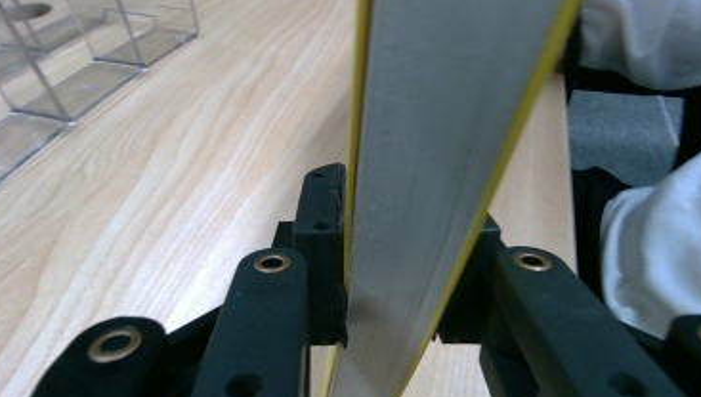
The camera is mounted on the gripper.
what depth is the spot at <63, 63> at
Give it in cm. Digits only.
34.0
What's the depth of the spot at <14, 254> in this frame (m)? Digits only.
0.207
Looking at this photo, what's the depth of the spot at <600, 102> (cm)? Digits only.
157.1
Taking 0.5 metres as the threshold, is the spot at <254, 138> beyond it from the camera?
nope
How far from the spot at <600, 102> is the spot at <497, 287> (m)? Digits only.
1.798
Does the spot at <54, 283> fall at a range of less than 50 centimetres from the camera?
yep
